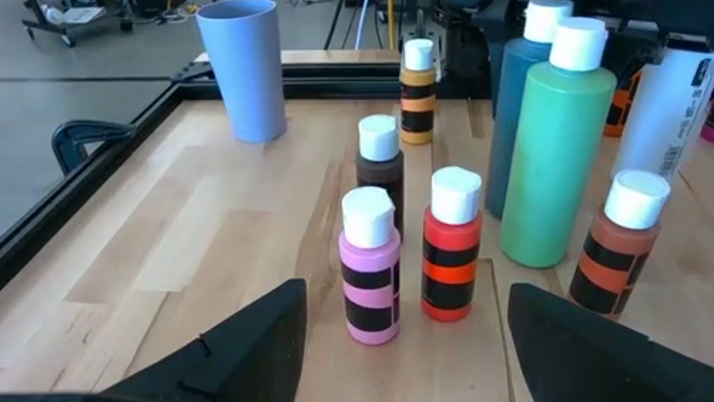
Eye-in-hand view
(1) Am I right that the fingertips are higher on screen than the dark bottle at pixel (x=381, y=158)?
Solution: no
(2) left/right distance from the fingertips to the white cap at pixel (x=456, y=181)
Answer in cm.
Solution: right by 3.7 centimeters
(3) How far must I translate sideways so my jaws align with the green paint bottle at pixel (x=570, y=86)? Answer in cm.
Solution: right by 10.2 centimeters
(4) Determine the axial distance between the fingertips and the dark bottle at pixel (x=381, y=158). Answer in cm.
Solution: roughly 20.7 centimeters
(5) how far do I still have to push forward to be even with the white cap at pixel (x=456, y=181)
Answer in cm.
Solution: roughly 14.4 centimeters
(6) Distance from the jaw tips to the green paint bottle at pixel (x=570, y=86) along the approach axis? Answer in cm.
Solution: roughly 16.8 centimeters
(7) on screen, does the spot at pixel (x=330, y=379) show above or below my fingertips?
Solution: below
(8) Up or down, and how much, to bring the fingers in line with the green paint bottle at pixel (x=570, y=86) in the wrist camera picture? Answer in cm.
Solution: up by 3.8 centimeters
